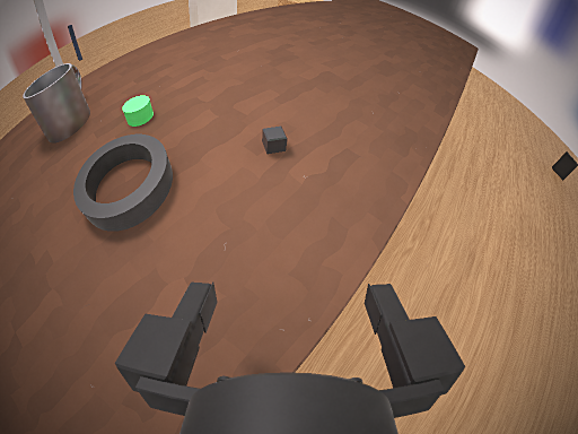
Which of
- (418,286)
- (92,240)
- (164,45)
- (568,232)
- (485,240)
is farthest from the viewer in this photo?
(568,232)

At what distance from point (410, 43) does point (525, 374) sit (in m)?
1.545

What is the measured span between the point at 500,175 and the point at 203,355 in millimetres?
2095

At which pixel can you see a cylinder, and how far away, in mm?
[138,111], 263 mm

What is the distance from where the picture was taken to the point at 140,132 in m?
0.273

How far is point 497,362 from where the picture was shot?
30.75 inches

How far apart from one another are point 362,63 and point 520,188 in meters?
1.910

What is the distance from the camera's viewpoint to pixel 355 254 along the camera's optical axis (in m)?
0.218

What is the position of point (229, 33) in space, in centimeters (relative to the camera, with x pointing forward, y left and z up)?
(46.2, 13.0, 40.4)

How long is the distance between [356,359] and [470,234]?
888 mm

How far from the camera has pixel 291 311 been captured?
0.188 metres

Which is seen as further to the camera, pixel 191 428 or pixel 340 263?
pixel 340 263

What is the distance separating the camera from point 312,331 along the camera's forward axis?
0.181m

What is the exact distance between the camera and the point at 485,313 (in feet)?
2.975

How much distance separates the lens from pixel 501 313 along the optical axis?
0.908m

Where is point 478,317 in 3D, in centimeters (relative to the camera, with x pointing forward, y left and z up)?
(89.8, -85.8, -45.3)

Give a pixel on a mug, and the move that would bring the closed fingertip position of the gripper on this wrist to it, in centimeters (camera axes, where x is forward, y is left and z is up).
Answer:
(58, 102), offset (9.0, 30.1, 18.9)

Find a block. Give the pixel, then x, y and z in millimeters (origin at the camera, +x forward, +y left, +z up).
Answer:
(274,139), at (253, 14, 78)

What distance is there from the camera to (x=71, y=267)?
17.9 centimetres

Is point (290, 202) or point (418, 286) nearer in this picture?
point (290, 202)
